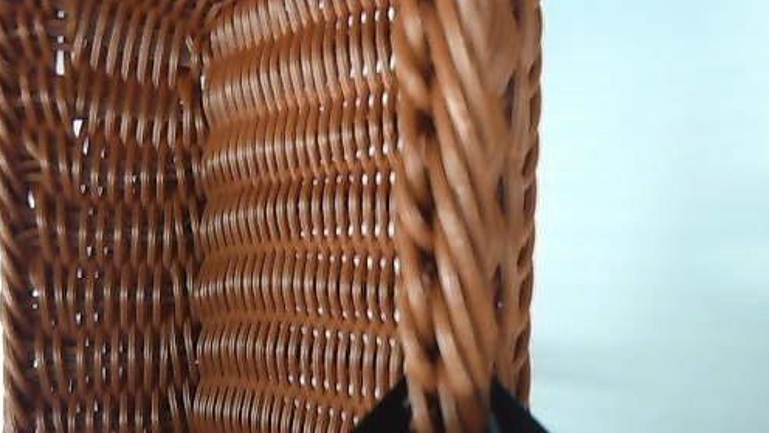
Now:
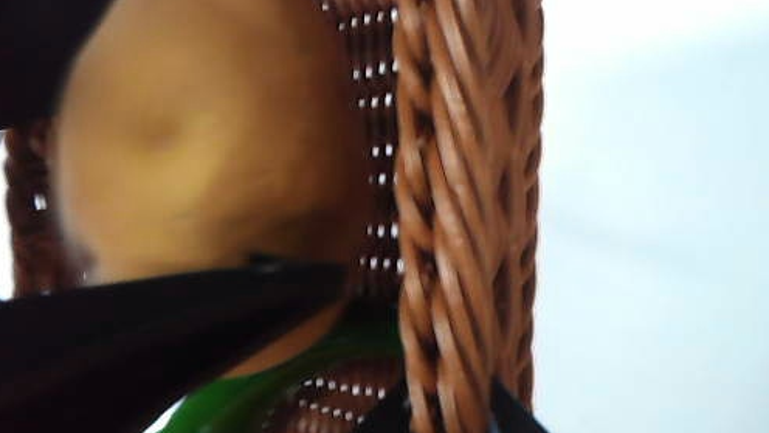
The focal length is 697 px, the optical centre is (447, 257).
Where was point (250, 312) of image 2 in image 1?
moved
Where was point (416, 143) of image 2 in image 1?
moved
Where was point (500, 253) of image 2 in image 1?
moved
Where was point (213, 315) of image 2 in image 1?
moved
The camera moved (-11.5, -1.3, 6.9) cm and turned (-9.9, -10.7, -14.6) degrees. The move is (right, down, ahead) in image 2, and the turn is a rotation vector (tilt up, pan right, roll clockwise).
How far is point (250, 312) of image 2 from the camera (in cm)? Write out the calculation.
Match in image 1: it moved, so can't triangulate
Depth ≈ 12.7 cm
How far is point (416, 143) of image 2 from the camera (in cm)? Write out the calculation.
Match in image 1: it moved, so can't triangulate
Depth ≈ 10.8 cm
